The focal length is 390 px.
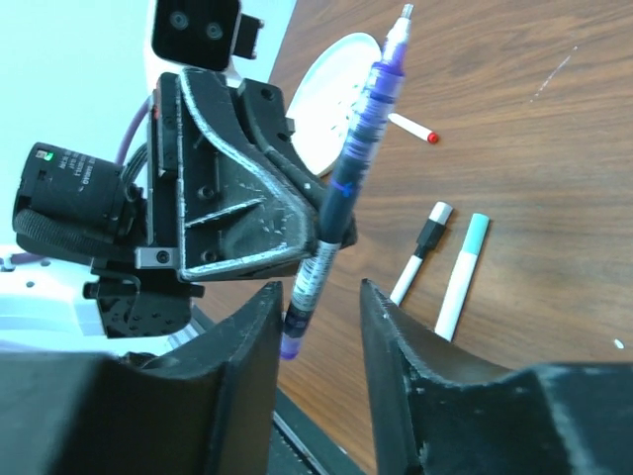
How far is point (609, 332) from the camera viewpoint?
21.2 centimetres

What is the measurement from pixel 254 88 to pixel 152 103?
0.169 feet

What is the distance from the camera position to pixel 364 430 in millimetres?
327

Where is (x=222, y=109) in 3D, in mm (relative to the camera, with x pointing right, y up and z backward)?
(-46, 60, -173)

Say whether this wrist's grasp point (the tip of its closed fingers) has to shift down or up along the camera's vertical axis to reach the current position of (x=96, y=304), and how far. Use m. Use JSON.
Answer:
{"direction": "down", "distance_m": 0.025}

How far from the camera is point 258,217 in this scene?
14.3cm

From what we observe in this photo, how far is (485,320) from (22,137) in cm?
69.7

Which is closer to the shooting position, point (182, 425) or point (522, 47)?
point (182, 425)

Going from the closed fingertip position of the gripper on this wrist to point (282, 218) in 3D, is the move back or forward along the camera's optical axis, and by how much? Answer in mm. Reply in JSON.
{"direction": "back", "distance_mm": 20}

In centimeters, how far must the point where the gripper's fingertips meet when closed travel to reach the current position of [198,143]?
8.7

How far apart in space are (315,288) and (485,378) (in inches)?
3.01

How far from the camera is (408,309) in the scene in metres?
0.33

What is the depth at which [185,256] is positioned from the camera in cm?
16.5

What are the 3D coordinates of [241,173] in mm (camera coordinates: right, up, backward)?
(-33, 28, -155)

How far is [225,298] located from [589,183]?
52.2cm

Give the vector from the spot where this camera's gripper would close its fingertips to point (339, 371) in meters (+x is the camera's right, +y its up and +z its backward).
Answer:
(0.016, -0.104, -0.221)

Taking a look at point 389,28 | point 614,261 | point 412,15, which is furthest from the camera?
point 389,28

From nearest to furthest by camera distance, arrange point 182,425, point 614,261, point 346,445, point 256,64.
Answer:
point 182,425 < point 614,261 < point 346,445 < point 256,64

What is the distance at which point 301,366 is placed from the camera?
1.377 ft

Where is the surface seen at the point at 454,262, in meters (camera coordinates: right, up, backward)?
(0.102, -0.015, -0.304)

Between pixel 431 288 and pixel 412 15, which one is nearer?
pixel 431 288

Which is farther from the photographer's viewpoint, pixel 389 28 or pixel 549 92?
pixel 389 28

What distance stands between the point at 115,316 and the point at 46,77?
52.7 cm

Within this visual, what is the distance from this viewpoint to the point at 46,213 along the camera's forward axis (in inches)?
8.69

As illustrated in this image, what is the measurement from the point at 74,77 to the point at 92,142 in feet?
0.33

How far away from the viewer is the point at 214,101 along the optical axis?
0.575ft

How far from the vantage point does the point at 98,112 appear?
642 mm
